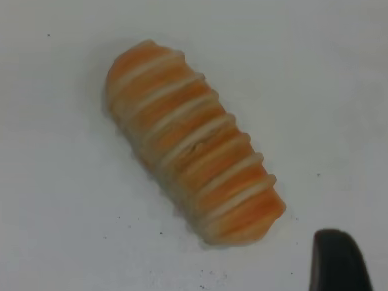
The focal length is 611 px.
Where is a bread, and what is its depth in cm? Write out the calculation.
Position in the image: (190, 141)
Opposite edges: (124, 53), (260, 238)
Size in pixels = sqrt((260 - 124)^2 + (238 - 53)^2) = 230 px
True size: about 11.8 cm
Distance from the camera = focal length * true size / size in pixels = 611 * 11.8 / 230 = 31.3 cm
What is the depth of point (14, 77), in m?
0.338
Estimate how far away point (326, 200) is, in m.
0.354
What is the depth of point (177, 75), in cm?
31.3
